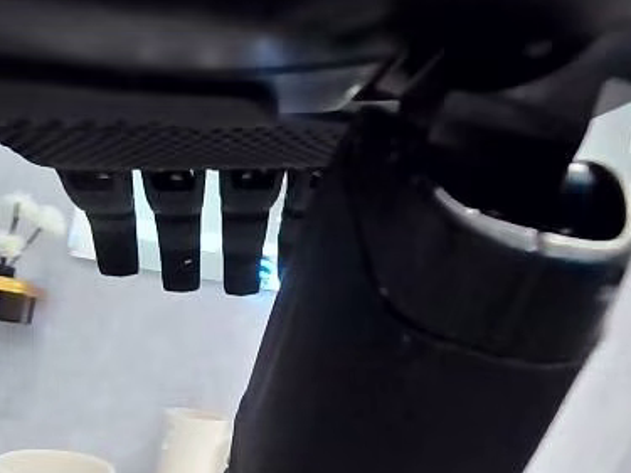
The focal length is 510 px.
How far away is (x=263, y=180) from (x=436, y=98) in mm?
67

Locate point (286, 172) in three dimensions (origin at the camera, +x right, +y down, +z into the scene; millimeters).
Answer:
(-6, -13, 107)

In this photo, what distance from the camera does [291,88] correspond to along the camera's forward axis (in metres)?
0.055

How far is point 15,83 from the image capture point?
0.169 ft

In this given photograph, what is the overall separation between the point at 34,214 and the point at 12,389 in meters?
0.234

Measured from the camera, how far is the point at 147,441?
24.17 inches

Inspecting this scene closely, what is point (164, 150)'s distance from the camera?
0.260 feet

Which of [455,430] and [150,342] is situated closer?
[455,430]

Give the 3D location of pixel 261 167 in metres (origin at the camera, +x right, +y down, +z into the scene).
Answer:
(-0.009, -0.011, 0.085)

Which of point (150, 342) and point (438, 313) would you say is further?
point (150, 342)

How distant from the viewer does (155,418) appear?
621 millimetres

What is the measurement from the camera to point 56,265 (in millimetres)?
622

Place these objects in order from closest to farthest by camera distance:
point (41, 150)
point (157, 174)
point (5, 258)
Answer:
point (41, 150)
point (157, 174)
point (5, 258)

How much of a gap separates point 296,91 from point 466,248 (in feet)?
0.078

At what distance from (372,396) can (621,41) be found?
0.039 m

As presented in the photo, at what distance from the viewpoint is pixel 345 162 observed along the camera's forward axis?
5.6cm

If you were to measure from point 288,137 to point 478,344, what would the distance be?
3.8 centimetres

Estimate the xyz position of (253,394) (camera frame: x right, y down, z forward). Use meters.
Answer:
(-0.008, 0.021, 0.063)

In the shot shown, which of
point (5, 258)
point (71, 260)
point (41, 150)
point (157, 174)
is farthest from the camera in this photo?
point (71, 260)

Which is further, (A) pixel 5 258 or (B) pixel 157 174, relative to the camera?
(A) pixel 5 258

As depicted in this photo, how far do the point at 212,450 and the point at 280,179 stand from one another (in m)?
0.536

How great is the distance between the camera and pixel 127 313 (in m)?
0.634

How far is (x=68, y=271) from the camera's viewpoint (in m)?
0.624
